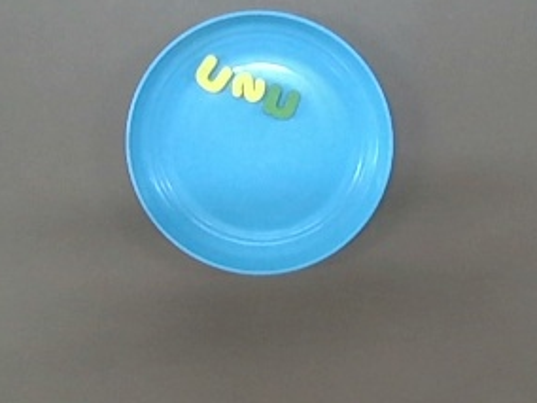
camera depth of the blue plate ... 0.568 m
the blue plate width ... 0.199 m
